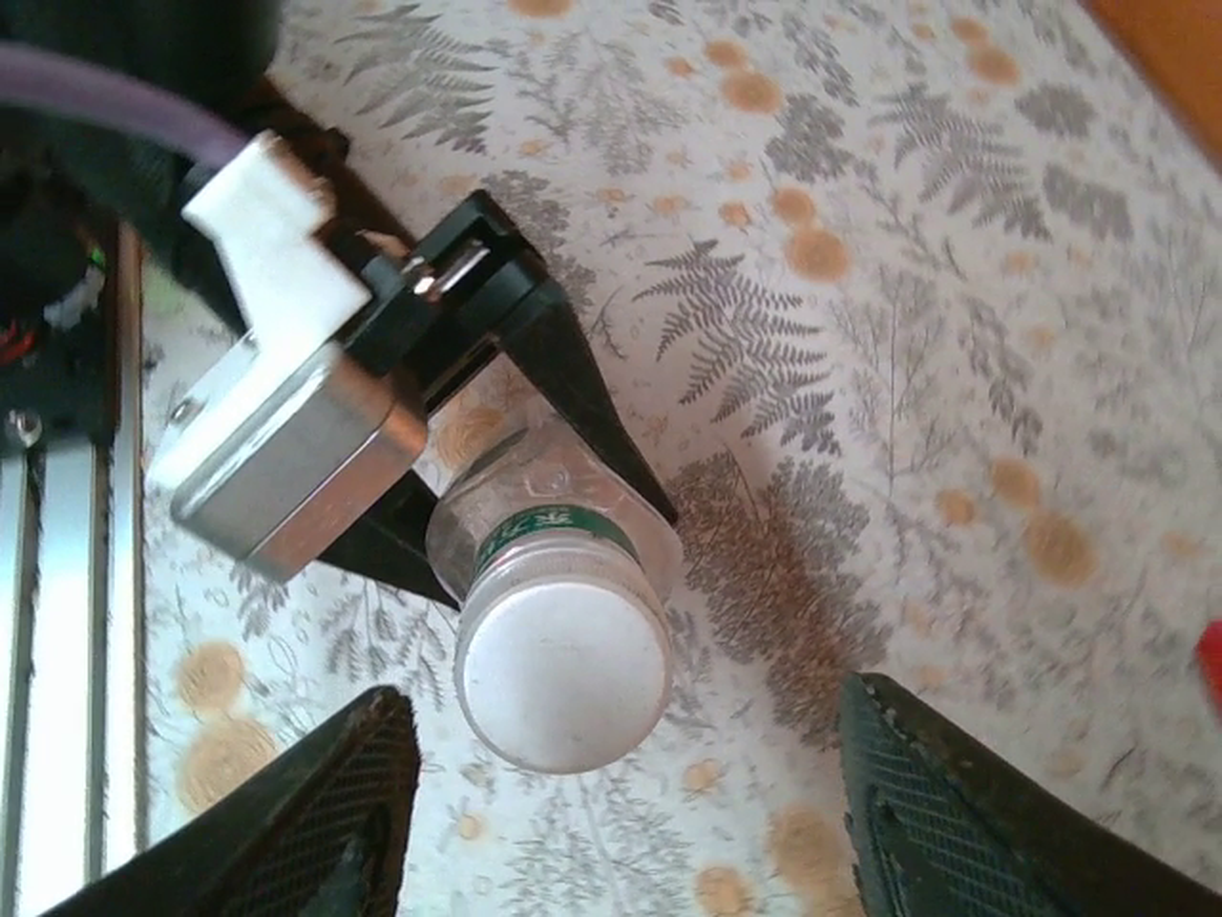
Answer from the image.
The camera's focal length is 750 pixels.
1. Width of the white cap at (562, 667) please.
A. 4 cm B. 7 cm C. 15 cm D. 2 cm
A.
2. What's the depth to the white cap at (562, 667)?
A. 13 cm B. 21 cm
A.
